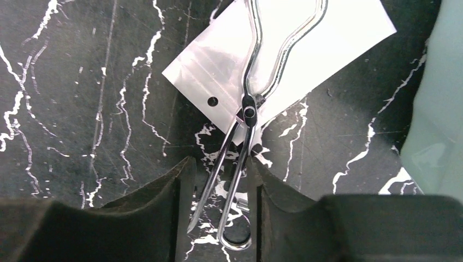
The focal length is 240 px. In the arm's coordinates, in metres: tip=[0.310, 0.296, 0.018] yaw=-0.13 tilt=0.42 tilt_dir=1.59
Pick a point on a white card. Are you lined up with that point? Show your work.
White card: pixel (205, 70)
Going straight down, the gripper lands at: (219, 161)
Offset right in the picture ≈ -0.006 m
Offset up in the picture ≈ 0.057 m
Picture right, in the arm's axes = (cos(yaw), sin(yaw)) = (cos(-0.13), sin(-0.13)) = (0.992, -0.130)
Picture up, in the arm's axes = (-sin(yaw), cos(yaw)) = (0.130, 0.992)
Move = offset right × picture right + offset up × picture up = -0.006 × (0.992, -0.130) + 0.057 × (0.130, 0.992) = (0.001, 0.057) m
New position = tip + move = (0.310, 0.296) + (0.001, 0.057) = (0.311, 0.353) m
Distance to move = √(0.001² + 0.057²) = 0.057 m
Lined up (within 0.02 m)? 0.057 ≥ 0.02, so no
